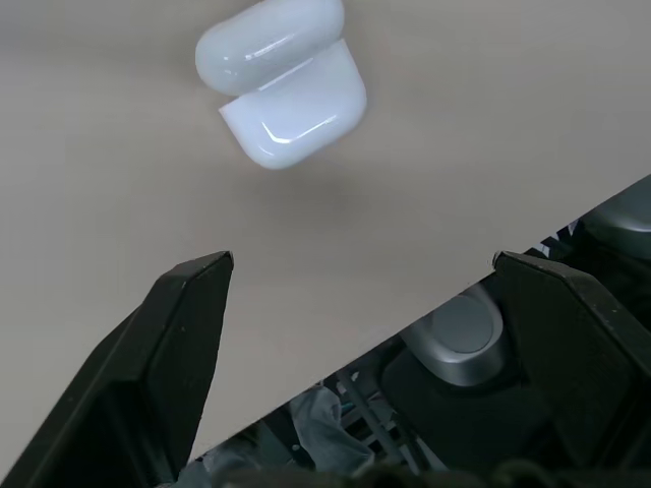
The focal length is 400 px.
1. How far into the scene is the spot at pixel (578, 338), counting from the camera?
~71 millimetres.
2. how far the spot at pixel (327, 114) from the spot at pixel (342, 218)
~45 millimetres.
3. Say the depth of the spot at pixel (421, 15).
~148 millimetres.
